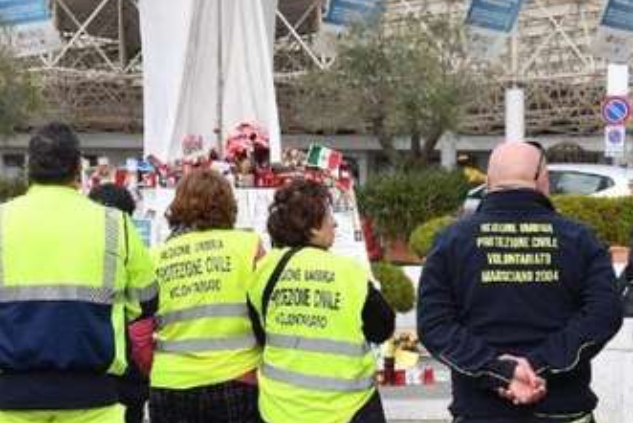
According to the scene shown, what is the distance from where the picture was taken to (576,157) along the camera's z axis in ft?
144

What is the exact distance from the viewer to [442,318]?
4.76 metres

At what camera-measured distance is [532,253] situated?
470cm

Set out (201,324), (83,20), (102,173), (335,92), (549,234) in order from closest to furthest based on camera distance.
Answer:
(549,234)
(201,324)
(102,173)
(335,92)
(83,20)

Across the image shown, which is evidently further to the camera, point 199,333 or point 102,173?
point 102,173

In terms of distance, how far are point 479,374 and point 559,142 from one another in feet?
134

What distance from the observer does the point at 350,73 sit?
1216 inches

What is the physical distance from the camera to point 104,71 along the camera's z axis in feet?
123

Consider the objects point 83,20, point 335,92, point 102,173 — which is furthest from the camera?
point 83,20

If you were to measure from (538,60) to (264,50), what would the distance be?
24043mm

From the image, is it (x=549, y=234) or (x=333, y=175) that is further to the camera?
(x=333, y=175)

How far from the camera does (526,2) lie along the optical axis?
34818 millimetres

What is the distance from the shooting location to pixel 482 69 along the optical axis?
3443cm

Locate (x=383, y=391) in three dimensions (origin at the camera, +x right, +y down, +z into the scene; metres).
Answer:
(0.47, 1.25, 10.17)

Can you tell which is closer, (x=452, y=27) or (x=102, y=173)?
(x=102, y=173)

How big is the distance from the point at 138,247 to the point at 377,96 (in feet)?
84.5

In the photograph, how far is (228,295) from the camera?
574 cm

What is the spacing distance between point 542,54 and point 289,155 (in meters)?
24.0

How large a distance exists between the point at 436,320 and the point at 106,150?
4039cm

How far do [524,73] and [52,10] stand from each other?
1193cm

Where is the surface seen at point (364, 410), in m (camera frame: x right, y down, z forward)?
(0.18, 0.76, 5.56)

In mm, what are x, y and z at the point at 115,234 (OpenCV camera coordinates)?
(-728, 83, 5246)

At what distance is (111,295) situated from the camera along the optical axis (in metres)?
5.19
